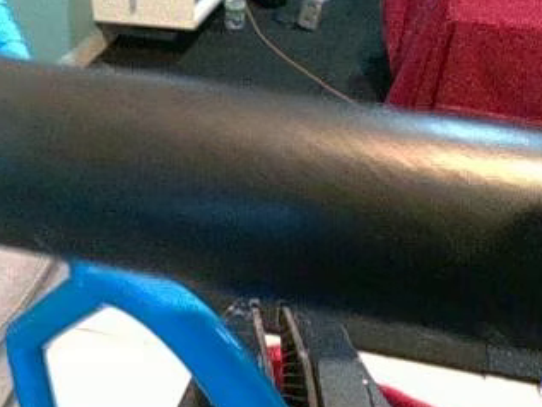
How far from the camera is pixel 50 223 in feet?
0.183

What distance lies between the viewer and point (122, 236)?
55mm

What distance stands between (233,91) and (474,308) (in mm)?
25

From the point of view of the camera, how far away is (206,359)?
0.067 metres

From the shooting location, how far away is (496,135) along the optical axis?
2.15 inches

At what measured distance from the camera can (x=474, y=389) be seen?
1.044 meters

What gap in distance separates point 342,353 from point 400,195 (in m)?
0.034

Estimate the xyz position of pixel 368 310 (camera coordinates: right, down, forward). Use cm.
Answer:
(0.8, 0.9, 5.6)

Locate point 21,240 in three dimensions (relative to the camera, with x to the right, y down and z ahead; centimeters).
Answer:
(-2.2, 0.3, 5.9)

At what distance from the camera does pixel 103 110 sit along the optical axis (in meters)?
0.054

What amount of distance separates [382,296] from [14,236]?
31 mm

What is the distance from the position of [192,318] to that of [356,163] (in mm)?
26

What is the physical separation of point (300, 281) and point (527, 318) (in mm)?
17

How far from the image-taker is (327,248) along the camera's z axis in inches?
2.07

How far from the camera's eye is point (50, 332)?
8.6cm

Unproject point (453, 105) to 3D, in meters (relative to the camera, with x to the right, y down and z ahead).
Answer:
(0.328, -0.177, 1.297)

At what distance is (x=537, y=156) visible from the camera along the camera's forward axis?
53 mm
